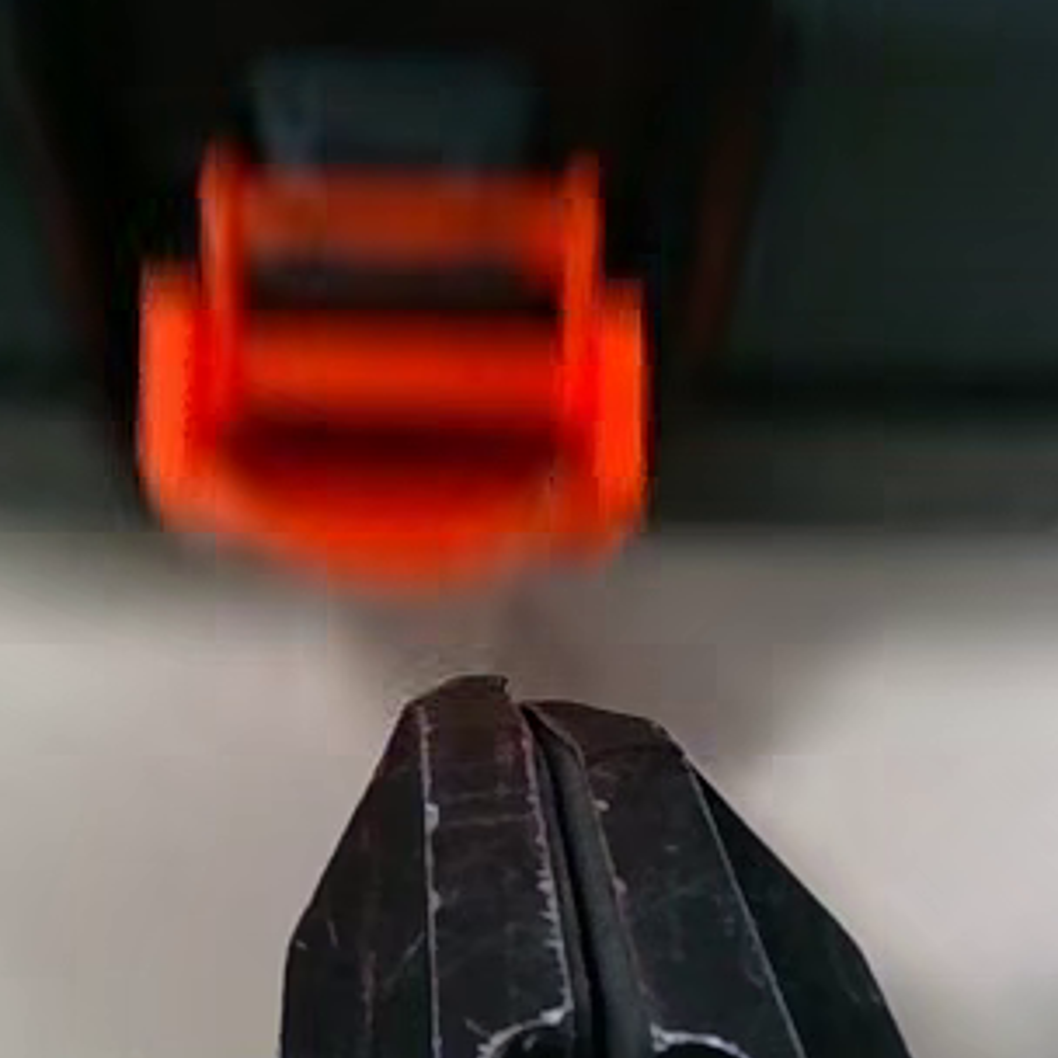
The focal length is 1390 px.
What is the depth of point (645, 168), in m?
0.08
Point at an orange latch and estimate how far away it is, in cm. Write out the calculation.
Position in the image: (349, 440)
Edges: (143, 362), (644, 381)
Size in the image = √((644 − 143)² + (381 − 362)²) = 501 px
Real size ≈ 2.8 cm
Depth = focal length × real size ÷ size in the image = 1390 × 2.8 ÷ 501 = 7.8 cm
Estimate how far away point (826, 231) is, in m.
0.08
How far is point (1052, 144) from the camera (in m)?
0.07
